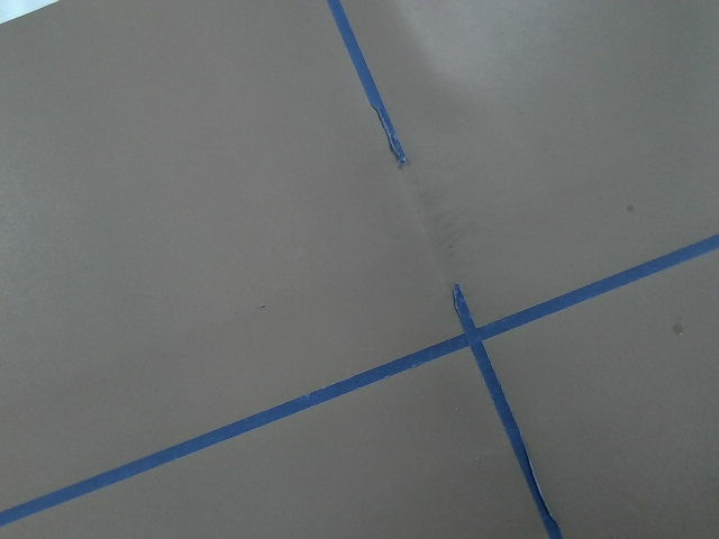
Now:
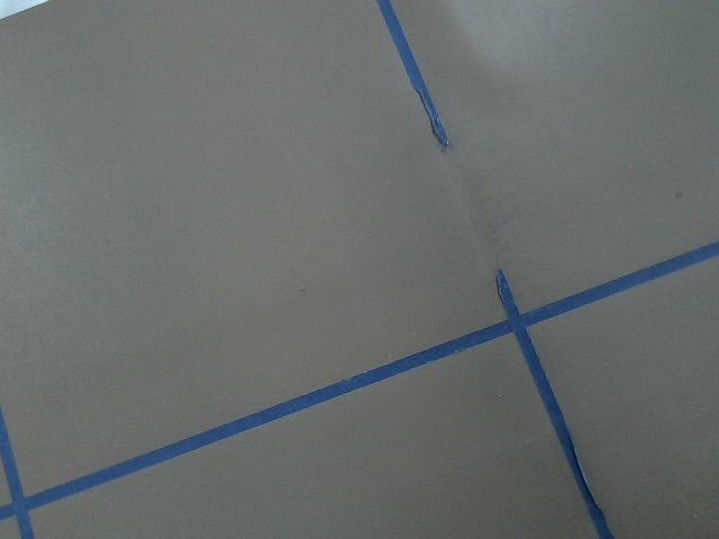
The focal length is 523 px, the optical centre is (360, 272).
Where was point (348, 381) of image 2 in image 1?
[307, 396]
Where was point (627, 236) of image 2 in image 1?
[580, 250]
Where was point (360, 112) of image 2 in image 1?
[318, 130]
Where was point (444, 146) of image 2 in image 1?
[401, 163]
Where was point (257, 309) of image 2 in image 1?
[217, 326]
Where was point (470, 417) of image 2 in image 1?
[427, 431]
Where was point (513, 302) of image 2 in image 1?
[469, 316]
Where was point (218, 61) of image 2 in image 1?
[178, 79]
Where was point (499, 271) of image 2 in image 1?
[455, 285]
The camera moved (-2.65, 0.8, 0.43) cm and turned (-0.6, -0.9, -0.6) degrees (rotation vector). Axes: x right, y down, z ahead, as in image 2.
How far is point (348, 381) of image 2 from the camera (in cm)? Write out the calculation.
Match in image 1: (307, 396)
Lens distortion: small
With the camera's turn undone = (307, 396) rotated by (0.6, 0.9, 0.6) degrees = (314, 390)
Parallax in x = 314 − 348 = -34 px
Pixels from centre = 314 − 360 = -46 px
Depth = (focal length × move right − pixels from centre × move ahead) ÷ parallax = (523 × (-2.65) − (-46) × 0.43) ÷ (-34) = (-1385.95 − (-19.78)) ÷ (-34) = -1366.17 ÷ (-34) = 40.2 cm
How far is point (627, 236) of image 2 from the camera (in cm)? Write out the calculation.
Match in image 1: (580, 250)
Lens distortion: small
With the camera's turn undone = (580, 250) rotated by (0.6, 0.9, 0.6) degrees = (590, 247)
Parallax in x = 590 − 627 = -37 px
Pixels from centre = 590 − 360 = 230 px
Depth = (focal length × move right − pixels from centre × move ahead) ÷ parallax = (523 × (-2.65) − 230 × 0.43) ÷ (-37) = (-1385.95 − 98.9) ÷ (-37) = -1484.85 ÷ (-37) = 40.1 cm
